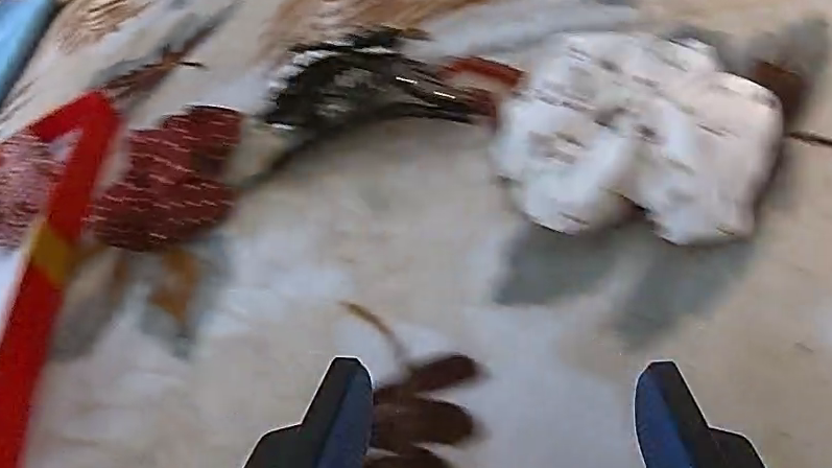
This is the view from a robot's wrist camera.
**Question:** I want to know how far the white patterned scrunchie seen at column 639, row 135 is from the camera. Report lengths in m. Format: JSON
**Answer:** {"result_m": 0.192}

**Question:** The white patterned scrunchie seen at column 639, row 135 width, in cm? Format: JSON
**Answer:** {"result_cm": 9.6}

